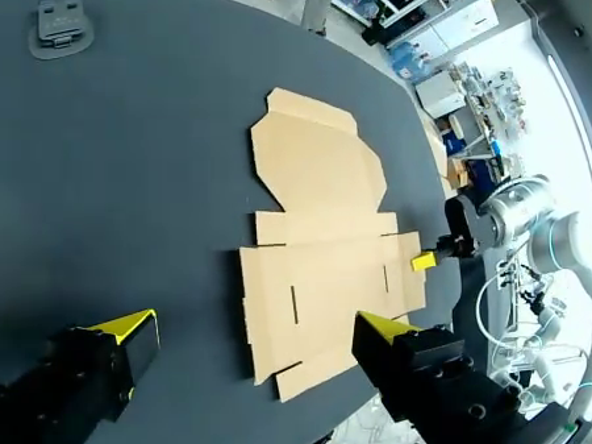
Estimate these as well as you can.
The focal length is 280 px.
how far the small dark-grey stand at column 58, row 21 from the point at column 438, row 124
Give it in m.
~4.362 metres.

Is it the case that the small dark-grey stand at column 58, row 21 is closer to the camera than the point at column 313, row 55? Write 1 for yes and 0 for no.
1

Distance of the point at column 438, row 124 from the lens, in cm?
~358.4 centimetres.

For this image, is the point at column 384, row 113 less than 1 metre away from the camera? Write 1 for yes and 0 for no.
1

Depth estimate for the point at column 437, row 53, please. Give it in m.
~3.221 metres.

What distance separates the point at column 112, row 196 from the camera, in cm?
~20.1 centimetres.

